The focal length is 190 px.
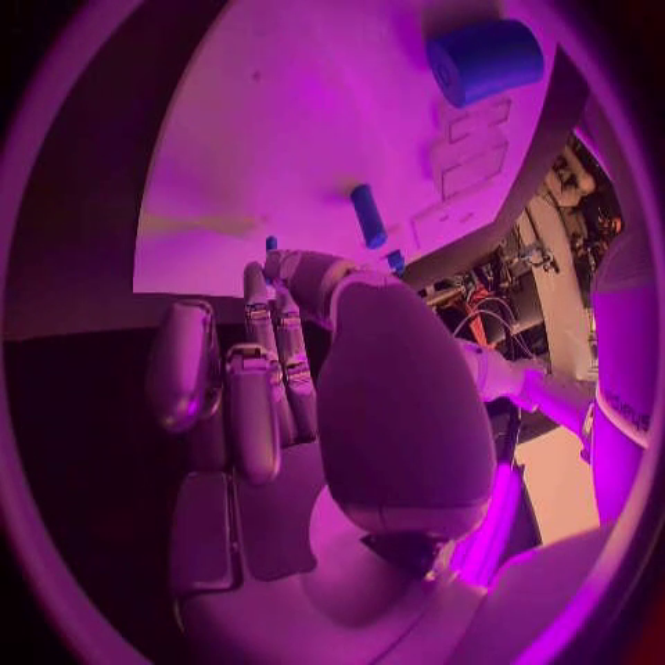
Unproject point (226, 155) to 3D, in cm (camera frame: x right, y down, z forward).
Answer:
(-5.2, -7.2, 7.1)

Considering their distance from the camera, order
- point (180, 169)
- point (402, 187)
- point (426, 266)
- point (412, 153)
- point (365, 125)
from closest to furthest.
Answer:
point (180, 169)
point (365, 125)
point (412, 153)
point (402, 187)
point (426, 266)

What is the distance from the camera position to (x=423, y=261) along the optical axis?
0.362 metres

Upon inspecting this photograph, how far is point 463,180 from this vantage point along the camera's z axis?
12.3cm

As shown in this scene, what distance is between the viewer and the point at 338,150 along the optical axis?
9.4cm

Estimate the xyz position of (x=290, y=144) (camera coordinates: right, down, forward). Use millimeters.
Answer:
(-21, -81, 81)

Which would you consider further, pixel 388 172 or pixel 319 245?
pixel 319 245

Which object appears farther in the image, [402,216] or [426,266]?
[426,266]

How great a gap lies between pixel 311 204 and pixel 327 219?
1.04 inches

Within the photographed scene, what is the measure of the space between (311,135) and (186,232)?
0.319ft

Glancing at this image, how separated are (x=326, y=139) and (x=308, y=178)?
0.025 metres

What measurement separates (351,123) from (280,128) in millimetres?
39

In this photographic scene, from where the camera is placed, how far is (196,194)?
8.0 cm

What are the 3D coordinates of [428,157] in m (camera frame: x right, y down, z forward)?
(0.081, -0.112, 0.112)

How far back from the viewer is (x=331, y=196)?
0.420 ft

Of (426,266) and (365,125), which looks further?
(426,266)

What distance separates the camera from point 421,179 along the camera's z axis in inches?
5.38

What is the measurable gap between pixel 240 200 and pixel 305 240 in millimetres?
80

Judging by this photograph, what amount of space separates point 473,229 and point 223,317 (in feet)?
1.522

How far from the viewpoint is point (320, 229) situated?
0.164 meters

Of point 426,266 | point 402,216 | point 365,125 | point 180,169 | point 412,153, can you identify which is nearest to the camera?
point 180,169

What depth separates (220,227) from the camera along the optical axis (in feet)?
0.375

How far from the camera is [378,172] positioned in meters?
0.120
